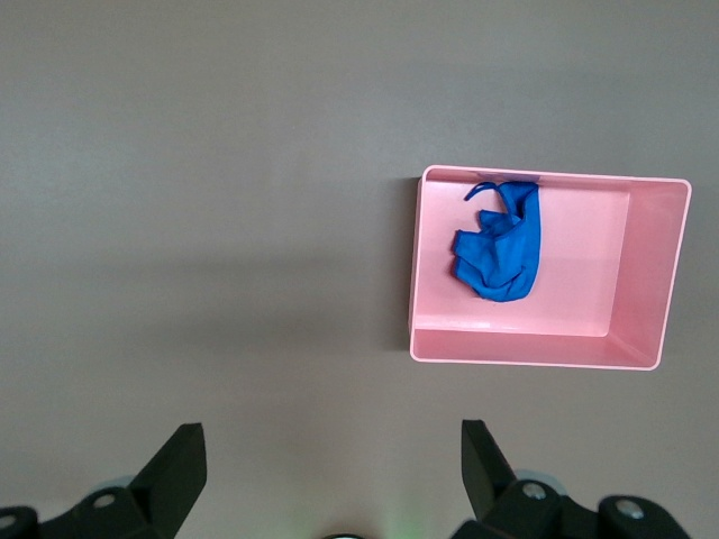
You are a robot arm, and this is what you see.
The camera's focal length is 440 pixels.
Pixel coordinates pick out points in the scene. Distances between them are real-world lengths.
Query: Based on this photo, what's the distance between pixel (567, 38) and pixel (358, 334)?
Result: 49.5 cm
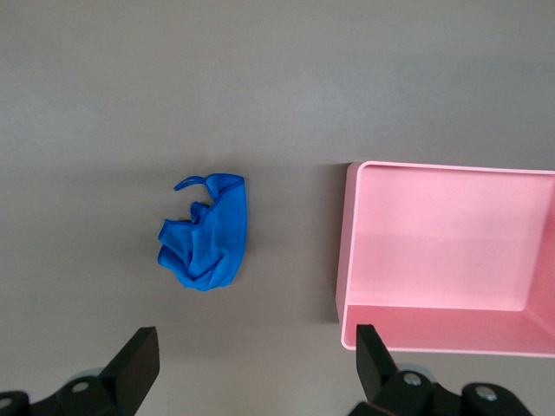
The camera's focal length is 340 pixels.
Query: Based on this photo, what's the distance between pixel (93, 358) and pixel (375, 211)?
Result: 51.3 cm
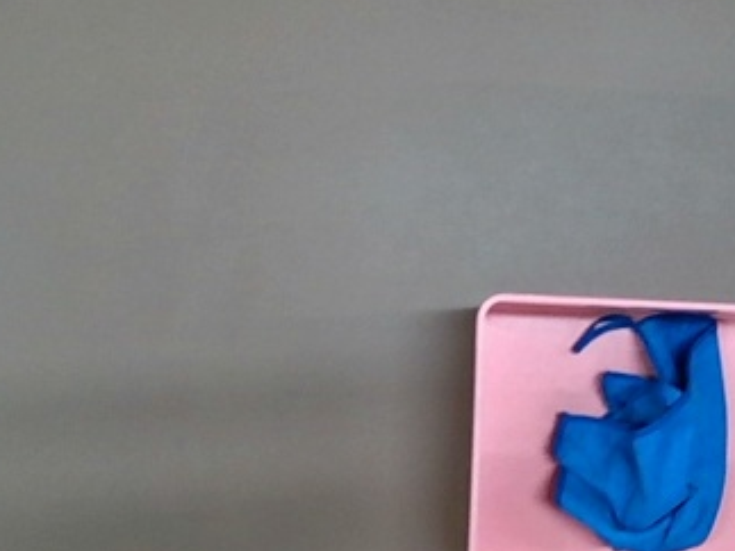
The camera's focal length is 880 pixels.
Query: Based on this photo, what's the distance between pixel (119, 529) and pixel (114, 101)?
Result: 29.0 cm
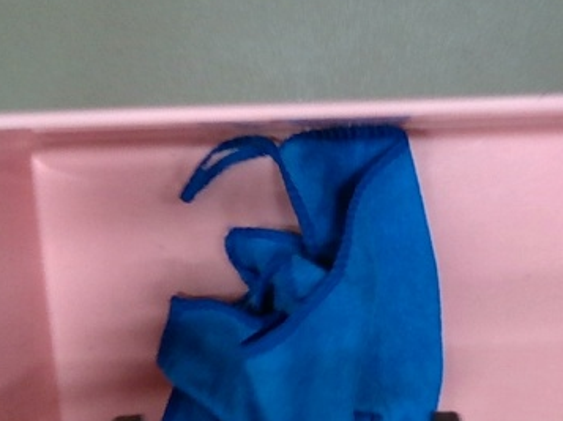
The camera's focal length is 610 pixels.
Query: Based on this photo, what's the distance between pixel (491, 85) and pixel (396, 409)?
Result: 14.4 cm
